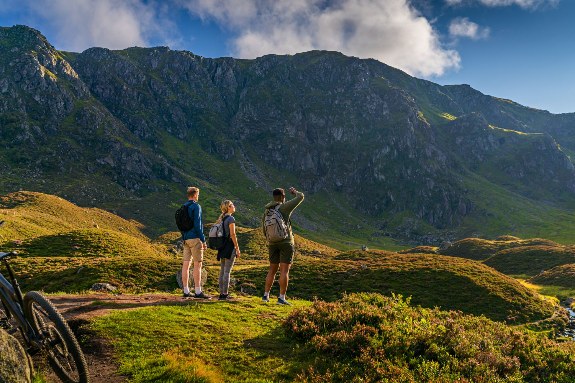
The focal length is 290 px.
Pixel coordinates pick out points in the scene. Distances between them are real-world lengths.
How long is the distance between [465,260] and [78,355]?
58416 millimetres

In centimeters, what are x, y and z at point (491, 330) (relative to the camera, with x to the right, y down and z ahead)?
(785, 537, 1090)

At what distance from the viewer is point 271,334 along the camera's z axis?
9.62 meters

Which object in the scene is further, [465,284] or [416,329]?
[465,284]

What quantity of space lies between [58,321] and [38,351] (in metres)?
0.99

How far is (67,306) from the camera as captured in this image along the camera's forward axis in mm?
13339

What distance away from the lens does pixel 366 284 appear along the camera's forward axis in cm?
3638

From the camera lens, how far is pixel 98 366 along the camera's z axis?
243 inches

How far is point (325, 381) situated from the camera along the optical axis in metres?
6.74

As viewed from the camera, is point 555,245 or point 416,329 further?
point 555,245

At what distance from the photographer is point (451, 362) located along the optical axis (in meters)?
7.93

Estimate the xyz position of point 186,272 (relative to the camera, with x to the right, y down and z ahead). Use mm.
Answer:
(-4742, 3826, 13476)

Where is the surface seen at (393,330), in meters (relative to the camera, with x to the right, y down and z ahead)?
(3.39, 4.48, 9.11)

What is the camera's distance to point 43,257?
4022 cm

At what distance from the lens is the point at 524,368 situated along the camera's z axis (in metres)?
8.73

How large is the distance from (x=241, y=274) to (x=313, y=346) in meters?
30.7

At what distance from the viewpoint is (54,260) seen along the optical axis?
38144 mm

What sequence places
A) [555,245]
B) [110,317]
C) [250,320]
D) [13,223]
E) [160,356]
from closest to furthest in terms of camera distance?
1. [160,356]
2. [110,317]
3. [250,320]
4. [13,223]
5. [555,245]

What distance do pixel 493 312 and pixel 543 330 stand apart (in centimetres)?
416

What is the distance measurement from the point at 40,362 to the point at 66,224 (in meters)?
87.9

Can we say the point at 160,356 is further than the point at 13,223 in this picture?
No

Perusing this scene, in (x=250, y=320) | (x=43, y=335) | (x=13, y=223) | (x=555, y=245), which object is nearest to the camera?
(x=43, y=335)

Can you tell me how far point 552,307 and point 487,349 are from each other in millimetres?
37392
